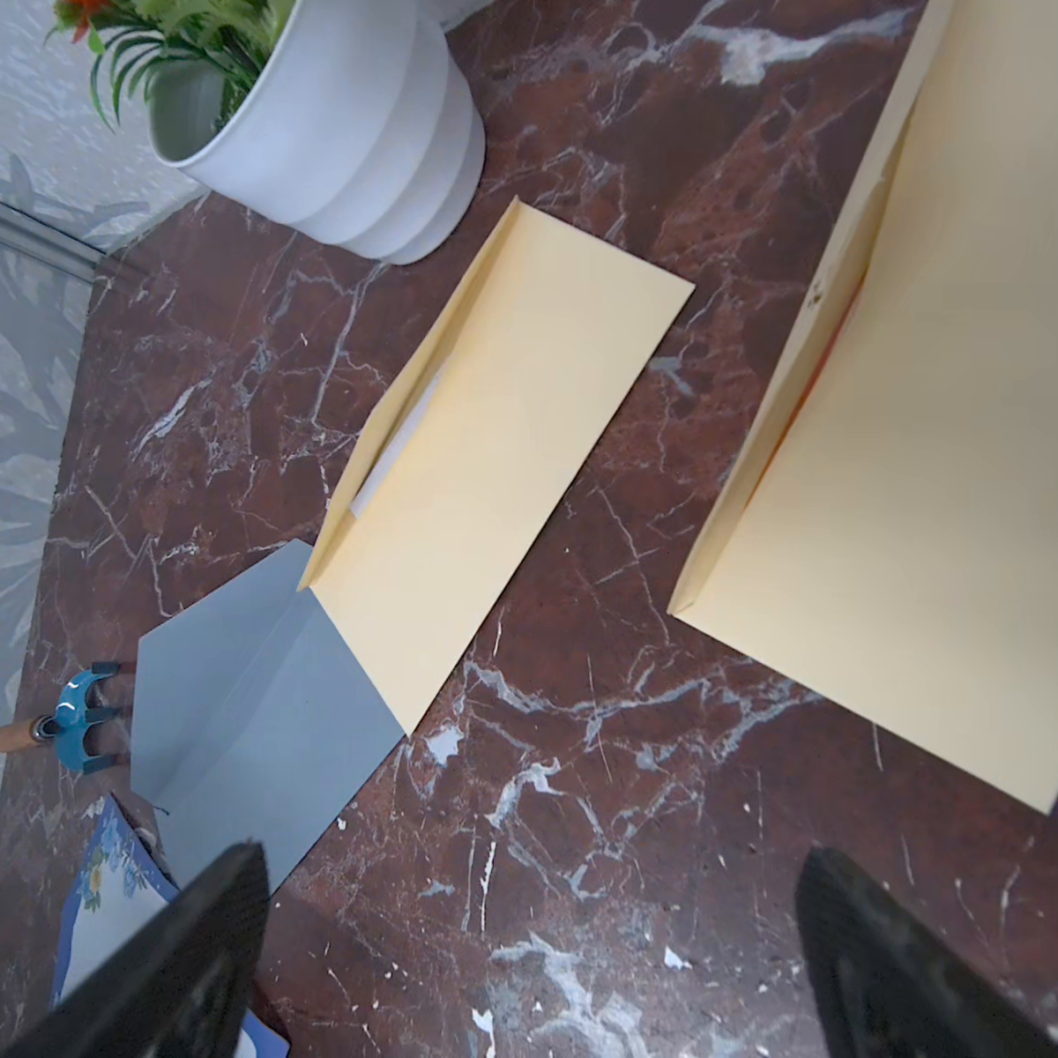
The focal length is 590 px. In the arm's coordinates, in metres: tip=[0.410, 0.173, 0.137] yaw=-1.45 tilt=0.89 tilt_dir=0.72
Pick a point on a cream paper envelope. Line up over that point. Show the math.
Cream paper envelope: at (1027, 411)
Where the gripper would land: (750, 779)
Gap right in the image ≈ 0.085 m
Gap up in the image ≈ 0.098 m
Image right, in the arm's axes = (cos(yaw), sin(yaw)) = (cos(-1.45), sin(-1.45)) = (0.121, -0.993)
Image up, in the arm's axes = (-sin(yaw), cos(yaw)) = (0.993, 0.121)
Move = gap right · image right + gap up · image up = 0.085 · (0.121, -0.993) + 0.098 · (0.993, 0.121) = (0.108, -0.073) m
New position = tip + move = (0.410, 0.173) + (0.108, -0.073) = (0.518, 0.100) m
Distance to move = √(0.108² + (-0.073)²) = 0.130 m
Lined up before the move (within 0.02 m)? 0.130 ≥ 0.02, so no
